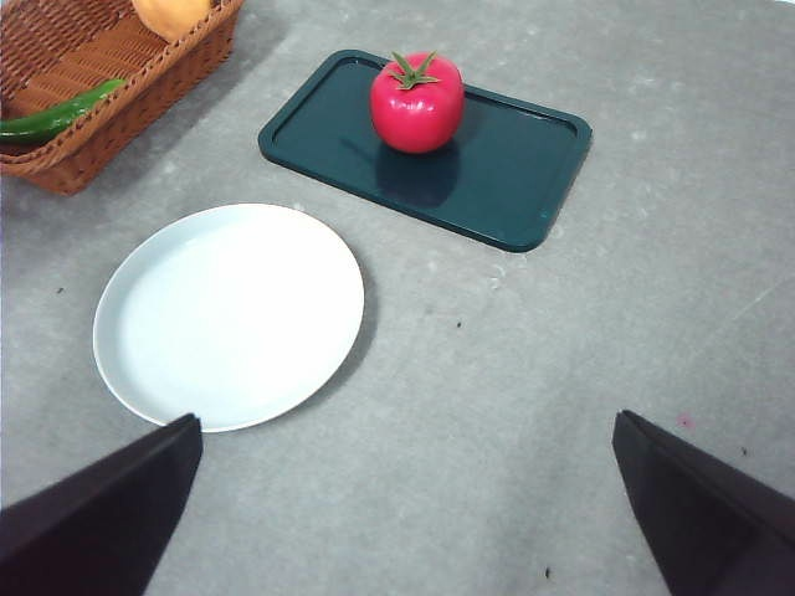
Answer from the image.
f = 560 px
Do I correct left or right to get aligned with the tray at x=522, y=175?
right
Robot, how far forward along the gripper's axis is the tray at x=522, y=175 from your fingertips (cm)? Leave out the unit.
37.5
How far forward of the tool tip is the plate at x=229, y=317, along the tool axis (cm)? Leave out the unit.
26.6
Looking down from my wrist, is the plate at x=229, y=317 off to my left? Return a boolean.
true
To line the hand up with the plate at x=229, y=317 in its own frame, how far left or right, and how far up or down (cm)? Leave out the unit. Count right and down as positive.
[-12.8, 8.7]
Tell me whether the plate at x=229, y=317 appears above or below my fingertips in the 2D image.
above
